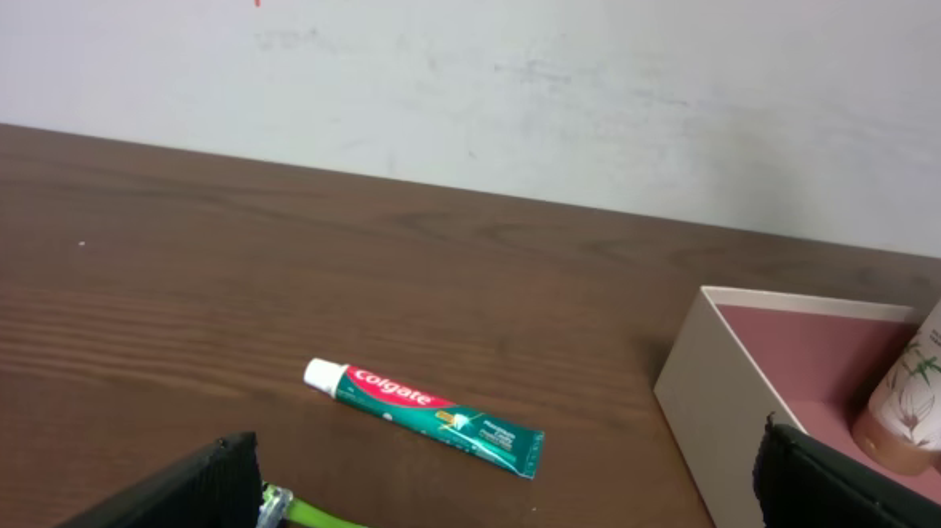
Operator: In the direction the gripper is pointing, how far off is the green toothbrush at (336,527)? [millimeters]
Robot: about 93mm
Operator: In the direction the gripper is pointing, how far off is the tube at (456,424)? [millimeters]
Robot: about 158mm
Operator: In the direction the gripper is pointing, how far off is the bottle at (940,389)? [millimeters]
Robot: about 169mm
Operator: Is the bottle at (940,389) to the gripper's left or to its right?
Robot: right
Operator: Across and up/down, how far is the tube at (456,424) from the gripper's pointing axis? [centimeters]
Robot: left: 2.4cm; down: 13.7cm
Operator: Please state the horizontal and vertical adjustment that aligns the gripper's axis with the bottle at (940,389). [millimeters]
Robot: right: 258mm; down: 122mm
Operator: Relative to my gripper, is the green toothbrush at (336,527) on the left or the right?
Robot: left
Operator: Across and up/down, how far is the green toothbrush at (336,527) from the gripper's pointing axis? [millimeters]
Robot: left: 75mm; down: 141mm
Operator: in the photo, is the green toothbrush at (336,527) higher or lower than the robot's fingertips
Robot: lower
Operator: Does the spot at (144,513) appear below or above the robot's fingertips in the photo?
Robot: below
